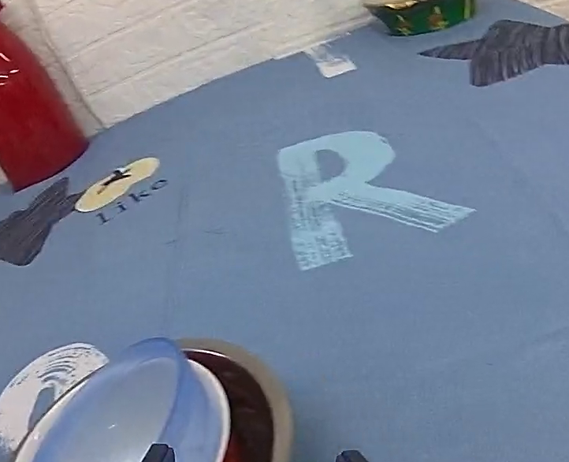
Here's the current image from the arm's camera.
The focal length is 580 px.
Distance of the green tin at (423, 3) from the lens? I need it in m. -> 0.685 m
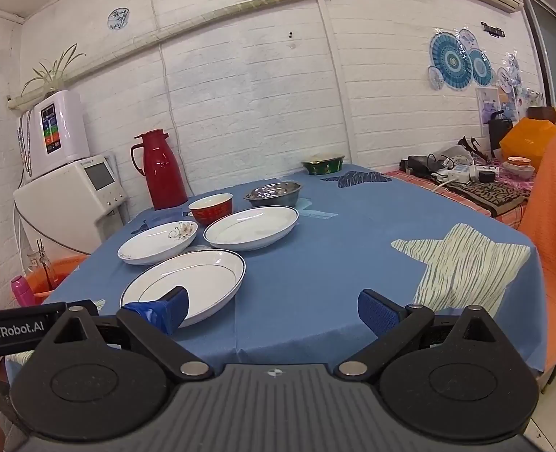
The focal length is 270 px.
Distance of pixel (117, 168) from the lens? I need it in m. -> 0.972 m
